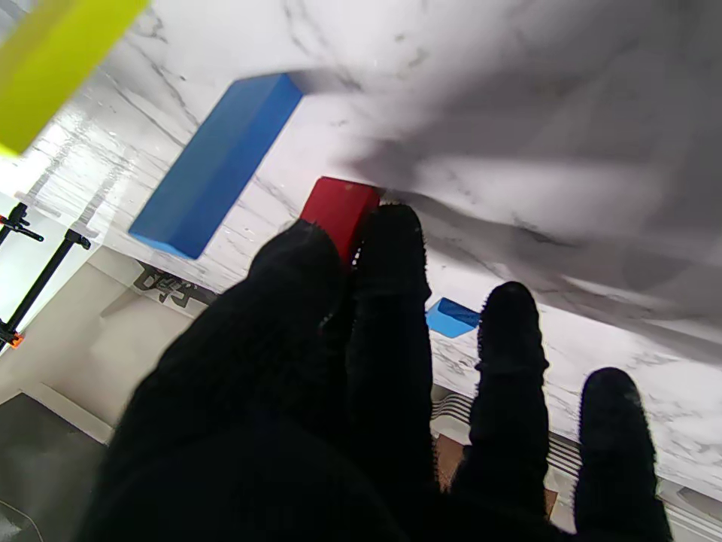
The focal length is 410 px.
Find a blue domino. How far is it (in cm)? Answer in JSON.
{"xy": [206, 179], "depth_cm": 8.3}
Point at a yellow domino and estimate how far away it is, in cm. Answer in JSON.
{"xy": [28, 77], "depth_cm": 5.7}
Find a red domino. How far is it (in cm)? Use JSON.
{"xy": [343, 200], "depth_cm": 12.0}
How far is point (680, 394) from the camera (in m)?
0.167
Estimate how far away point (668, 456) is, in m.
0.312
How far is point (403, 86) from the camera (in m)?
0.075
